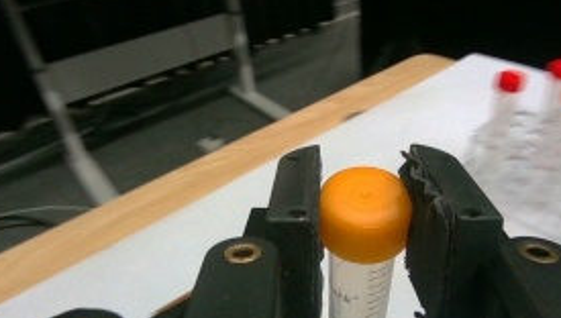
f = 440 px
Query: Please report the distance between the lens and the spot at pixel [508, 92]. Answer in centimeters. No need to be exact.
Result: 34 cm
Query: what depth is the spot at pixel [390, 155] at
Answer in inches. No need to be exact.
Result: 19 in
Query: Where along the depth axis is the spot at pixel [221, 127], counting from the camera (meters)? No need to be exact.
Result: 1.89 m
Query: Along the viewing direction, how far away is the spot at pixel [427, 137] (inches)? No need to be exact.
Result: 20 in
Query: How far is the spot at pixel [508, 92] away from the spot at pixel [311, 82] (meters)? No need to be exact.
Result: 1.86 m
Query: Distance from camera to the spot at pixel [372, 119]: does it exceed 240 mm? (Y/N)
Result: Y
